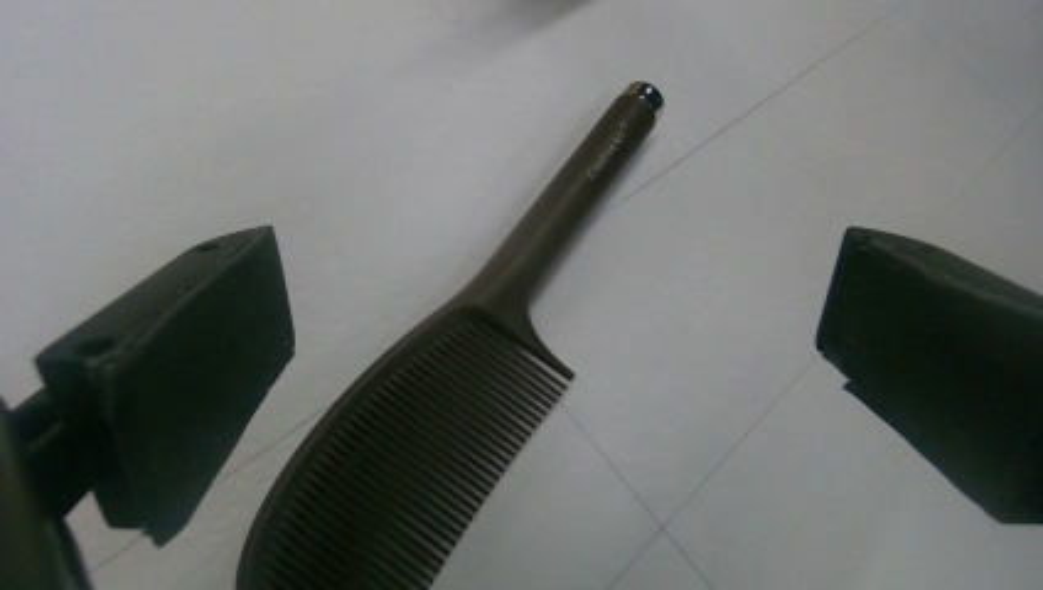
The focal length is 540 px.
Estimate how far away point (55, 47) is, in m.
0.18
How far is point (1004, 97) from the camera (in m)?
0.29
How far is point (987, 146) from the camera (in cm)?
26.9
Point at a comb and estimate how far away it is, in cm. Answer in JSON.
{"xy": [404, 458], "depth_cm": 15.2}
